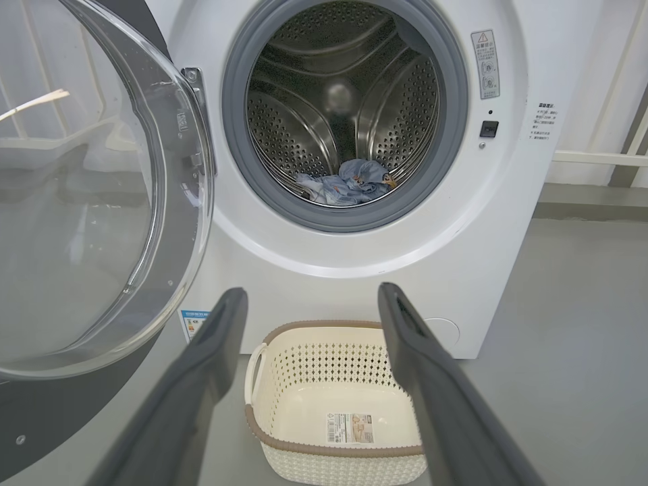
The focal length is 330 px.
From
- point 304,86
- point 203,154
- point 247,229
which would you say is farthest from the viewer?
point 304,86

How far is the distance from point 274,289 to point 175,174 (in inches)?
10.91

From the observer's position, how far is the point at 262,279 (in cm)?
55.1

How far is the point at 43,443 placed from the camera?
263 mm

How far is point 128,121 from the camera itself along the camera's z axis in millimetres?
293

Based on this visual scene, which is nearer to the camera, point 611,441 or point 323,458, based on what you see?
point 323,458

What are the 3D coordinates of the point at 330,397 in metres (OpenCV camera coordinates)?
(0.010, 0.274, 0.586)

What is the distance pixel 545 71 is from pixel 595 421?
0.582 meters

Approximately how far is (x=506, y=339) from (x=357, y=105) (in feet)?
2.020

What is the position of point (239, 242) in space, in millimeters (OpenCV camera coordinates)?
(-133, 1, 515)

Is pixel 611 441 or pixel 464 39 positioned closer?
pixel 464 39

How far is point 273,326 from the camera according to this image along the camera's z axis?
1.984 feet

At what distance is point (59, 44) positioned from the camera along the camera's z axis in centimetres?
21.7

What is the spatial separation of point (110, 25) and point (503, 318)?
87.5 cm

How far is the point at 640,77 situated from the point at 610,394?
1.229 metres

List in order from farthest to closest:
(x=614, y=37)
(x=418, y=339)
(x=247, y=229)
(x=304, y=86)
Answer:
(x=614, y=37), (x=304, y=86), (x=247, y=229), (x=418, y=339)

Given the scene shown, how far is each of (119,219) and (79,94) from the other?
0.116 m

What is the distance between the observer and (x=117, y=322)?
298 mm

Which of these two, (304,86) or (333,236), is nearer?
(333,236)

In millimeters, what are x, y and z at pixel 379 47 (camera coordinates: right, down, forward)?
(109, -384, 635)

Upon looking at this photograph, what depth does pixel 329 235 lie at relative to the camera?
52.8 cm

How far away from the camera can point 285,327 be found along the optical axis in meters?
0.558

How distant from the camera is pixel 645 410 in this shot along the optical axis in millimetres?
578
